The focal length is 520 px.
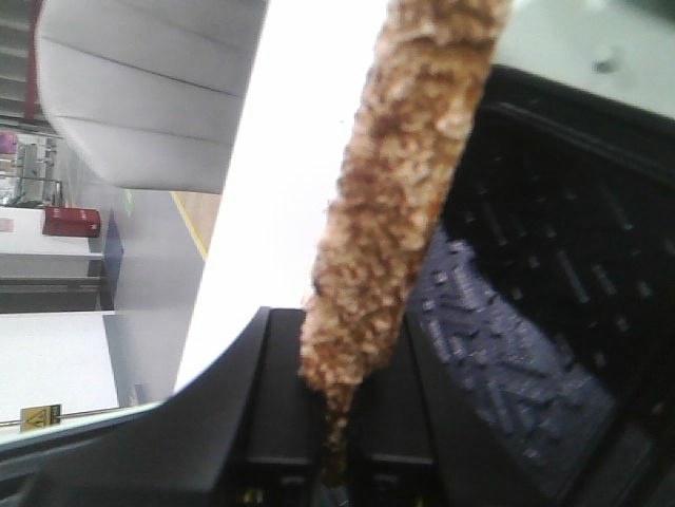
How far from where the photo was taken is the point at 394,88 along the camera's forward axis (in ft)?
0.231

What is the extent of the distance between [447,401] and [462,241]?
0.405ft

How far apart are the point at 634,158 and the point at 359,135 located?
106 mm

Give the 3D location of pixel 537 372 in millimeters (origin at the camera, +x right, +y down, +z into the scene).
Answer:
(64, 46, 167)

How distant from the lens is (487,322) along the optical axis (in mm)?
186

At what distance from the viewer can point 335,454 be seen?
0.092m

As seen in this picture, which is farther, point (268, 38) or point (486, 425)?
point (268, 38)

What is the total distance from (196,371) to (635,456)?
1.741ft

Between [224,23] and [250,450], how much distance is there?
116.9 cm

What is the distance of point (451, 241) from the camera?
0.672ft

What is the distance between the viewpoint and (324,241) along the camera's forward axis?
0.263 feet

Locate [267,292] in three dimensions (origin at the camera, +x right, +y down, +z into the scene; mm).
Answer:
(-64, 56, 464)

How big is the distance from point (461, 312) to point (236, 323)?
0.355 m

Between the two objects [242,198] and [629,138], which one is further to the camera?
[242,198]

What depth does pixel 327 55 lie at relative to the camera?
1.340 ft

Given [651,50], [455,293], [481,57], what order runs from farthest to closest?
[455,293] → [651,50] → [481,57]

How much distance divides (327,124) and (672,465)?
31.7 centimetres

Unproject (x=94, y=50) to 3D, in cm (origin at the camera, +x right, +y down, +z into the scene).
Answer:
(-52.9, -39.0, 113.1)

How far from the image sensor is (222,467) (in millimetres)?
63

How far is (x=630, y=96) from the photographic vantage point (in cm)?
14.6

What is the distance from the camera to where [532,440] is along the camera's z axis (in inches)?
6.53

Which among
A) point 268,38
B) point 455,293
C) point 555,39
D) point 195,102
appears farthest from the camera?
point 195,102

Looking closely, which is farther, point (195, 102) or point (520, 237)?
point (195, 102)
